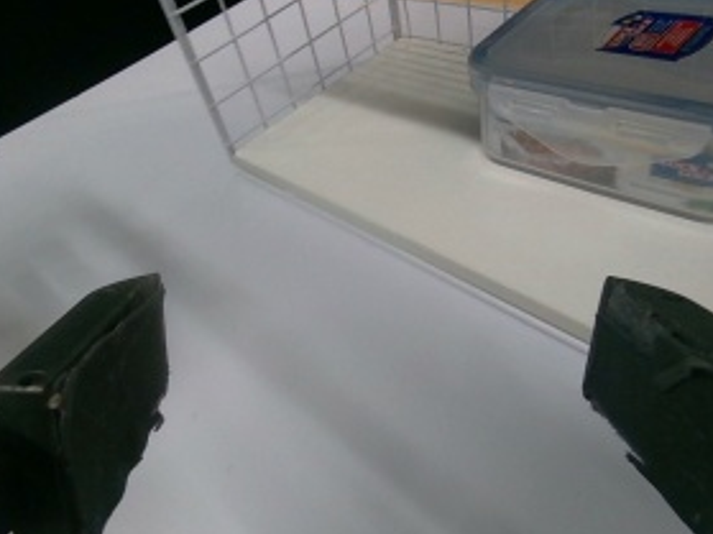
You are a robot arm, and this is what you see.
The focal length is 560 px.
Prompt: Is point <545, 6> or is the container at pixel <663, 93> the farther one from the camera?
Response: point <545, 6>

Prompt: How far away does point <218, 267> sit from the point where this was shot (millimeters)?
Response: 280 mm

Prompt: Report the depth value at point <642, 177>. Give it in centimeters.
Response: 22.0 cm

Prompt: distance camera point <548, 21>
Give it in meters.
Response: 0.253 m

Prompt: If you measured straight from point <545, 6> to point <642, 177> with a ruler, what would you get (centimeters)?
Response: 9.9 cm

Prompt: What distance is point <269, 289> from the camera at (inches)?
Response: 10.3 in

